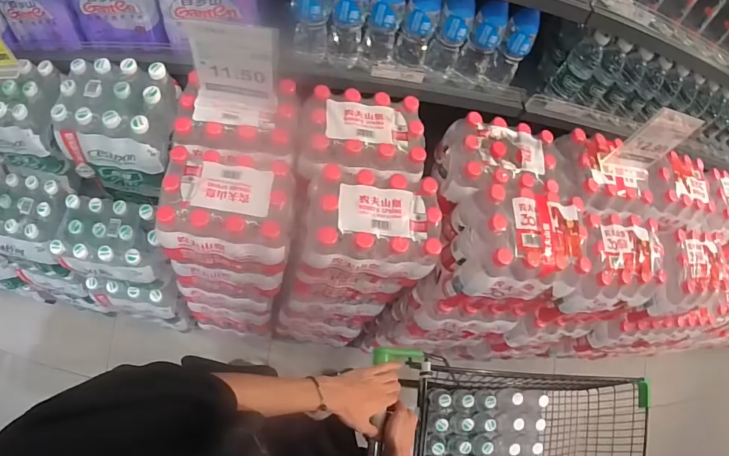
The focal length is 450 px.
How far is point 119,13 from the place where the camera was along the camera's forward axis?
677mm

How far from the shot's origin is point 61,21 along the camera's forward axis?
665 millimetres

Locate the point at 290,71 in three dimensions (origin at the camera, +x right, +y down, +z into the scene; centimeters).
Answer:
(-13.5, -29.9, 81.8)

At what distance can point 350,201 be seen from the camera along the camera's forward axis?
2.510 ft

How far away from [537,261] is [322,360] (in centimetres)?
89.6

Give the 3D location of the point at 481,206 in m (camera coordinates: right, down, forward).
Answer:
(0.219, -0.037, 0.816)

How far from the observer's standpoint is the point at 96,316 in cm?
137.0

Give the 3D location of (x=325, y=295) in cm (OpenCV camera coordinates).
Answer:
(-8.7, 15.5, 103.4)

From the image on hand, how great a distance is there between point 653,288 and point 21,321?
1971 mm

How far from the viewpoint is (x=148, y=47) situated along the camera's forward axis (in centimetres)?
76.7

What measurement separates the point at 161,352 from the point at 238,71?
1.129 metres

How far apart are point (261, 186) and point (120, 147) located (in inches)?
11.74

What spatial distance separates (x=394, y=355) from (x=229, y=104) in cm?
52.9

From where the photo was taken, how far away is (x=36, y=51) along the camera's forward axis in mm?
730

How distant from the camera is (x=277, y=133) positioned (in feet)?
2.644

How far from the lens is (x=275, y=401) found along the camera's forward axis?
53.3cm

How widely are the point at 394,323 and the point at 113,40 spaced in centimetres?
94.3

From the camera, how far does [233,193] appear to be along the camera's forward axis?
733 mm
